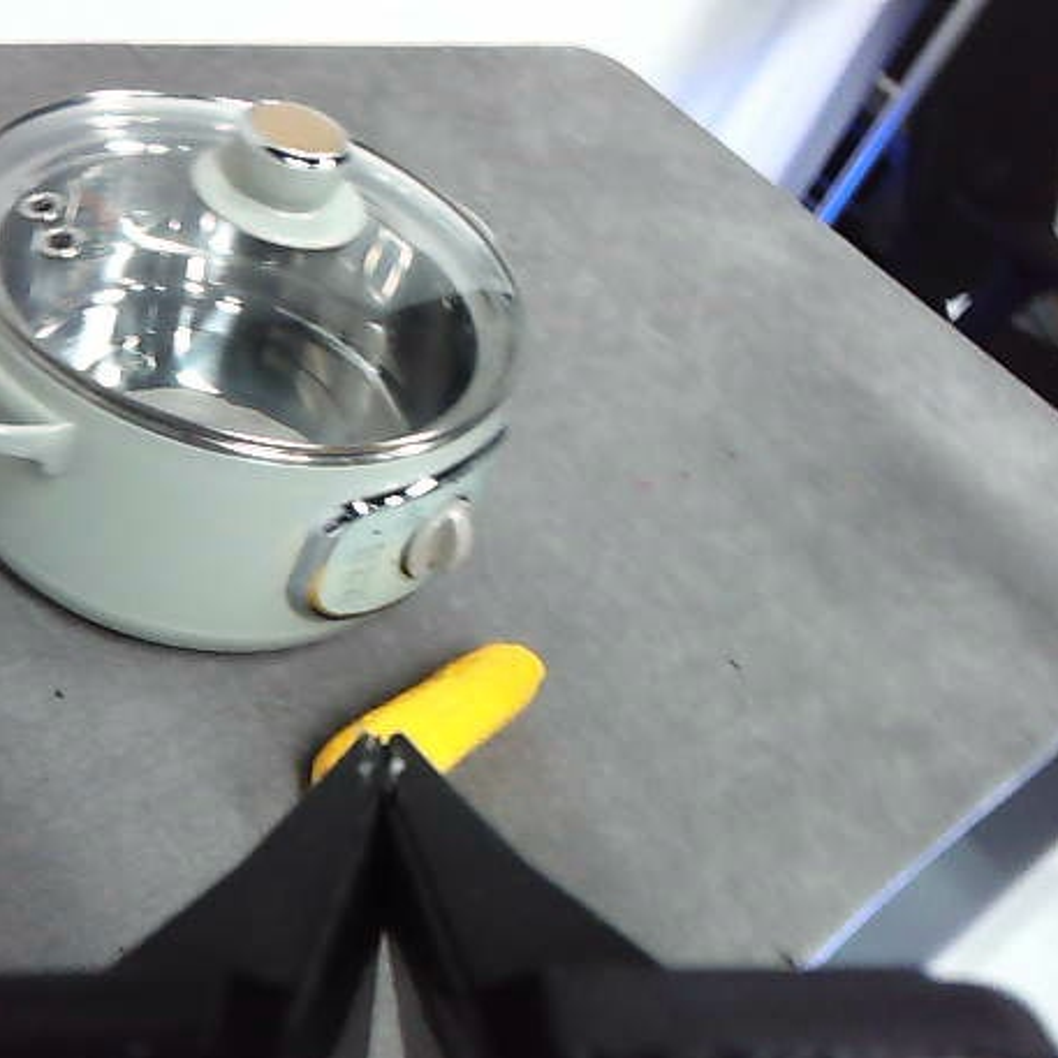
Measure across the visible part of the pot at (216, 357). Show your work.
Physical span ≈ 21.7 cm
Opposite edges: (130, 633), (274, 102)
Span in the image = √((274 - 130)² + (633 - 102)²) = 550 px
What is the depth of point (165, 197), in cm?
48.0
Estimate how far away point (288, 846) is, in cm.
9.9
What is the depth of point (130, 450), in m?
0.364
